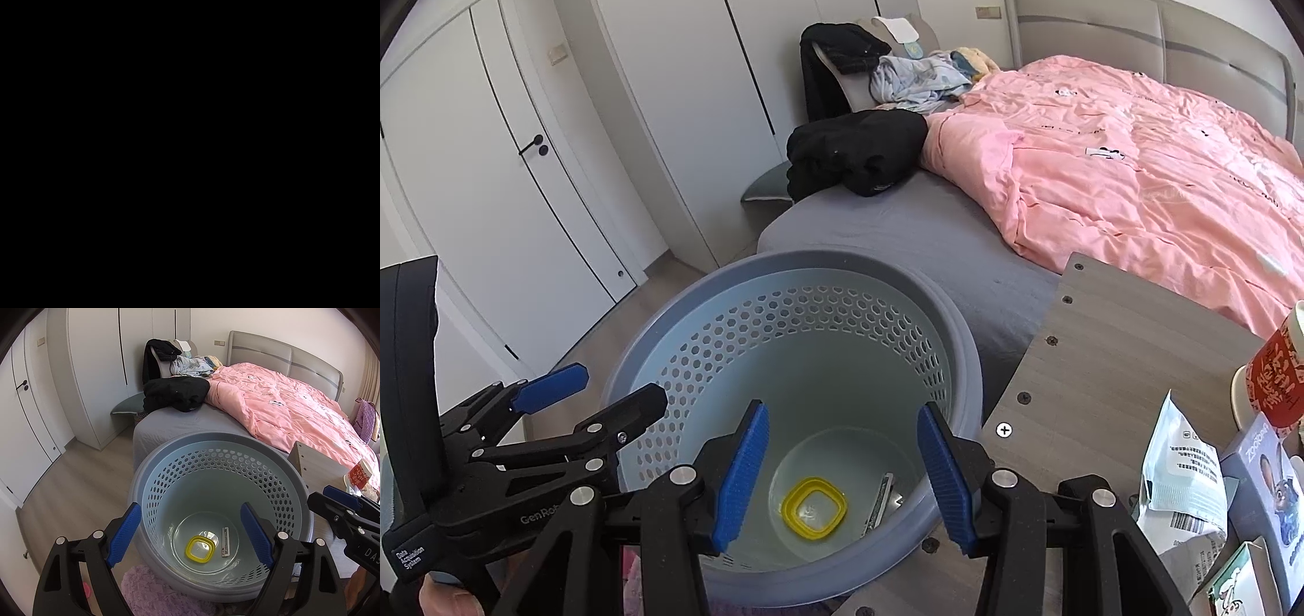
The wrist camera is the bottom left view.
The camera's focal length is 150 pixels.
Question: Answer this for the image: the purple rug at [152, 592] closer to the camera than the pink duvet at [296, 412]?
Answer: yes

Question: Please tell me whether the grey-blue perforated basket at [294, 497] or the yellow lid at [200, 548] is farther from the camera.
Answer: yellow lid

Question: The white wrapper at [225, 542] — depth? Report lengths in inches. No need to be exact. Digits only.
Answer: 14

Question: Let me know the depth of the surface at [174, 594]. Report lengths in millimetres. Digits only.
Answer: 230

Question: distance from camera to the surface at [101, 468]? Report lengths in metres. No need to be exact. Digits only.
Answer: 1.05

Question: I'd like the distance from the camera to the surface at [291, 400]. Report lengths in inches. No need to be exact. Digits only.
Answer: 30

